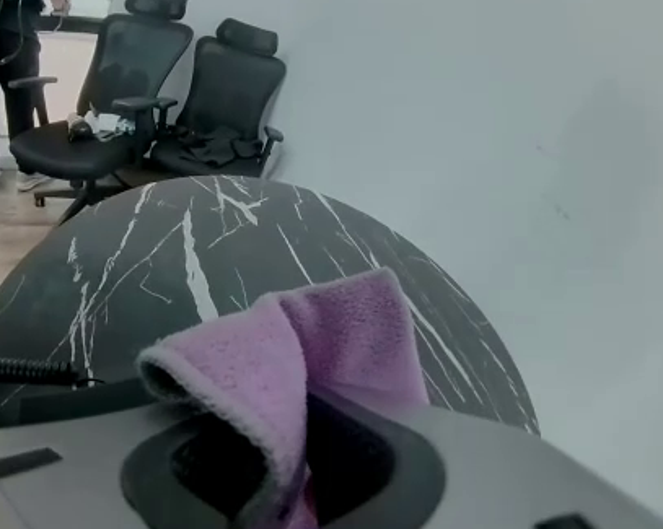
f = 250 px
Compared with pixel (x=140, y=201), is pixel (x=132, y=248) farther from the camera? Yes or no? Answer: No.
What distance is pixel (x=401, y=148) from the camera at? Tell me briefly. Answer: About 71.4 cm.
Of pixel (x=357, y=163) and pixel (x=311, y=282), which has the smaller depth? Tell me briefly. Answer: It's pixel (x=311, y=282).
